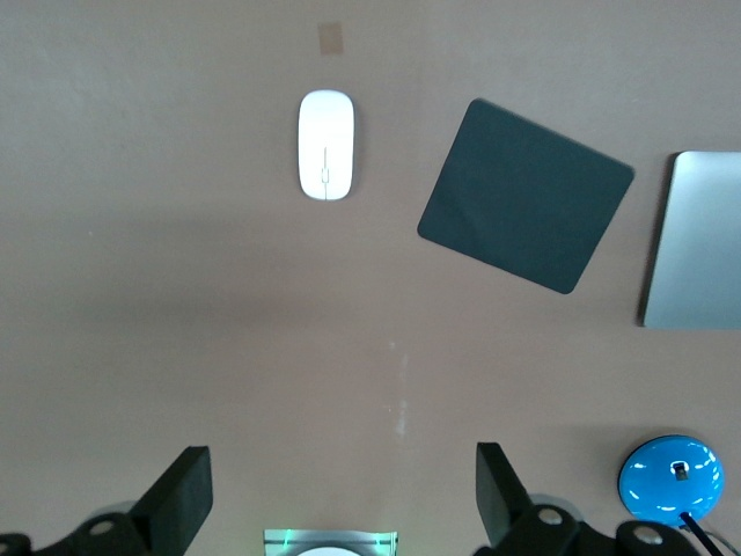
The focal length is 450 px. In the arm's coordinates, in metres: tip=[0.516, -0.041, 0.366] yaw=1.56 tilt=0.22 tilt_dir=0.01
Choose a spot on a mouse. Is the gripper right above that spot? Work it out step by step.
Mouse: pixel (325, 112)
Where the gripper would land: (362, 236)
Offset right in the image ≈ -0.033 m
Offset up in the image ≈ 0.136 m
Image right, in the arm's axes = (cos(yaw), sin(yaw)) = (cos(1.56), sin(1.56)) = (0.011, 1.000)
Image up, in the arm's axes = (-sin(yaw), cos(yaw)) = (-1.000, 0.011)
Move = offset right × image right + offset up × image up = -0.033 × (0.011, 1.000) + 0.136 × (-1.000, 0.011) = (-0.136, -0.032) m
New position = tip + move = (0.516, -0.041) + (-0.136, -0.032) = (0.380, -0.073) m
Length of the move = √((-0.136)² + (-0.032)²) = 0.140 m
Lined up (within 0.02 m)? 0.140 ≥ 0.02, so no
